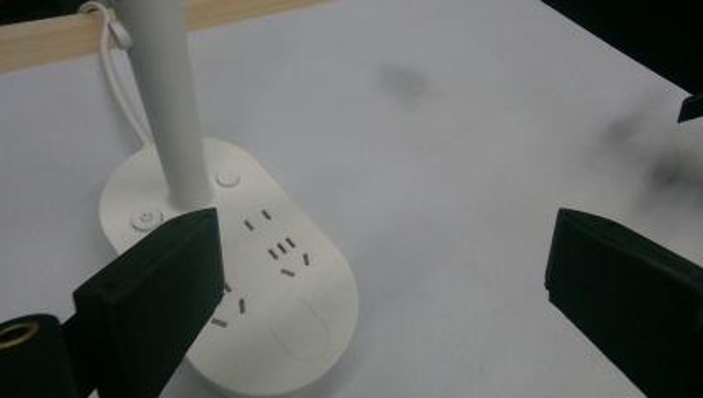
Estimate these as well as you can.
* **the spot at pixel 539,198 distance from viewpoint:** 32.6 centimetres
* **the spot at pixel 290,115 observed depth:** 31.7 centimetres
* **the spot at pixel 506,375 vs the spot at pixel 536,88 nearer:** The spot at pixel 506,375
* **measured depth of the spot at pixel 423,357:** 22.3 centimetres
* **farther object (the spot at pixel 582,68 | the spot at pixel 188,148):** The spot at pixel 582,68
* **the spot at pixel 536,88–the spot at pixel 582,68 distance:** 11.6 centimetres
